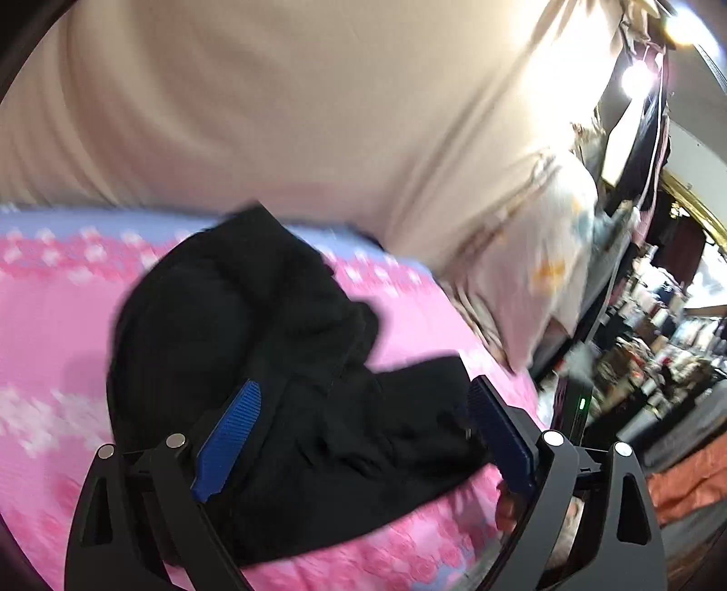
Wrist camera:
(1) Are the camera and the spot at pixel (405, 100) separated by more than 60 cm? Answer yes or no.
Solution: No.
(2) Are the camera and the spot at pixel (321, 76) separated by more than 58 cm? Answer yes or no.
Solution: No.
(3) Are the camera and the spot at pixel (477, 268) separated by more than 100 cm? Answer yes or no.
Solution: No.
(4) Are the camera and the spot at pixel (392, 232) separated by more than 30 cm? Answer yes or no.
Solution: Yes.
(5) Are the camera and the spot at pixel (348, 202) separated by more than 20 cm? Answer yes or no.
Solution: Yes.
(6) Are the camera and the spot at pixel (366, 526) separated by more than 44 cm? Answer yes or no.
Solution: No.
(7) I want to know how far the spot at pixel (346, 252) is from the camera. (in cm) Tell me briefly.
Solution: Along the camera's viewing axis, the spot at pixel (346, 252) is 63.1 cm out.
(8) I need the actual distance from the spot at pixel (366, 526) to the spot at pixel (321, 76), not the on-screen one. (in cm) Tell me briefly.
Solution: The distance from the spot at pixel (366, 526) to the spot at pixel (321, 76) is 54.4 cm.
